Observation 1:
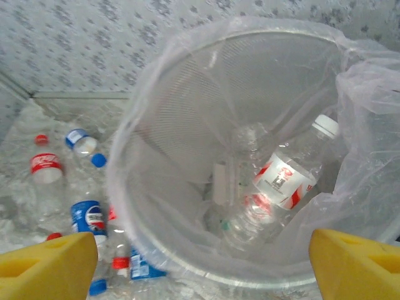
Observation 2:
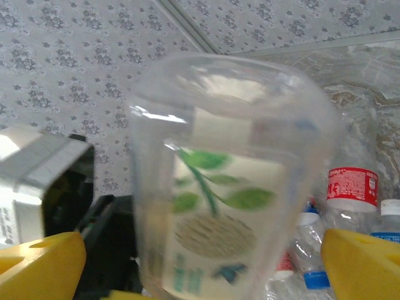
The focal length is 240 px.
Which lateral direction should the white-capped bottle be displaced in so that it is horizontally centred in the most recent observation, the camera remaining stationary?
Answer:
left
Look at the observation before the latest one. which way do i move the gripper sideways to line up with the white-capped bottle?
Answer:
right
